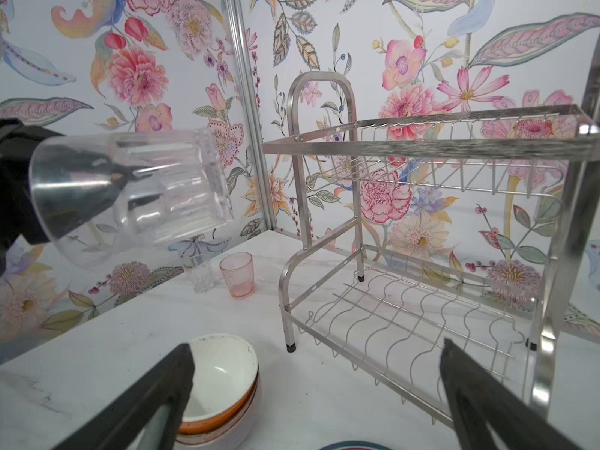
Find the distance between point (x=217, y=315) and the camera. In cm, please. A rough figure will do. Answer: 56 centimeters.
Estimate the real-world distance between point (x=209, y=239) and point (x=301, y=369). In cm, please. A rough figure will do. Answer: 54 centimeters.
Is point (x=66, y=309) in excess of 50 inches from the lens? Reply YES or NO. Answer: NO.
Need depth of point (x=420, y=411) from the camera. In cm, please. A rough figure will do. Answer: 33 centimeters.
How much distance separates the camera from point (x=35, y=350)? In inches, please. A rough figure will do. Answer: 21 inches.
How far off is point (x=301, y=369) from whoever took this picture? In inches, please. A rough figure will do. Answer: 16 inches.
